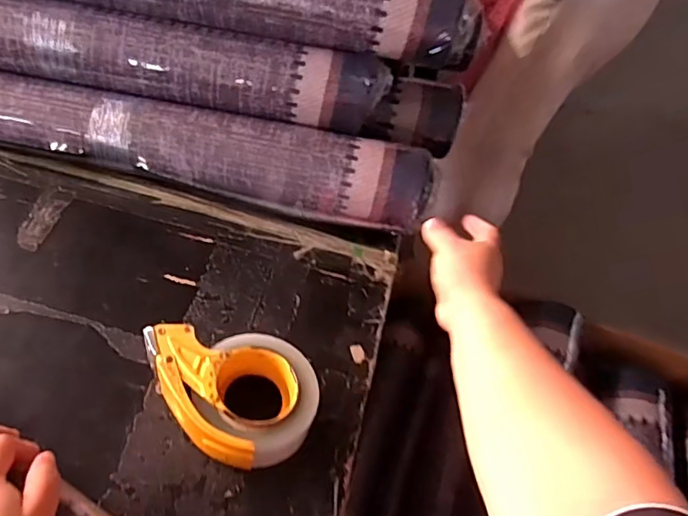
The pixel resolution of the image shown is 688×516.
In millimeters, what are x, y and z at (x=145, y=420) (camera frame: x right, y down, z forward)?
(-195, 159, 485)

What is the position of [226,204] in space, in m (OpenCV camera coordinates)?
(-0.153, -0.067, 0.672)

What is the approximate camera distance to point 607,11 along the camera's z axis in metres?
1.122

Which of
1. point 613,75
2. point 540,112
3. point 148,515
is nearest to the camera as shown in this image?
point 148,515

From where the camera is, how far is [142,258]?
23.57 inches

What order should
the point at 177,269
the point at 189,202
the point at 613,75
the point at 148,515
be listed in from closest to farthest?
1. the point at 148,515
2. the point at 177,269
3. the point at 189,202
4. the point at 613,75

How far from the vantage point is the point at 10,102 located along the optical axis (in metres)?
0.629

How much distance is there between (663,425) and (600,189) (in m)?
1.336

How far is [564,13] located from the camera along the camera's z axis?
110.6cm

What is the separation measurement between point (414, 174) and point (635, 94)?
5.425 feet

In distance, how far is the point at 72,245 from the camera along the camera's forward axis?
595mm

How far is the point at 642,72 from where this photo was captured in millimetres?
1960

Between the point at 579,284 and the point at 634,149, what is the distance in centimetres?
49.7

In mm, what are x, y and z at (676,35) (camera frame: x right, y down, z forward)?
(990, -668, 1921)

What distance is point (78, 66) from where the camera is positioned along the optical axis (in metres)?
0.633

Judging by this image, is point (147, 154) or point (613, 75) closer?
point (147, 154)

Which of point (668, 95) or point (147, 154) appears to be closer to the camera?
point (147, 154)

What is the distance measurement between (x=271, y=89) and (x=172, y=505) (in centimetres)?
46.5

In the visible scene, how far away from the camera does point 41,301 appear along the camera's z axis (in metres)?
0.541

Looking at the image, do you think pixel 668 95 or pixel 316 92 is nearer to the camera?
pixel 316 92

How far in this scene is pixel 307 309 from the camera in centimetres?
59.7

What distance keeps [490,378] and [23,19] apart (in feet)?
2.125

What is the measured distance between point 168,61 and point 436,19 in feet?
0.994
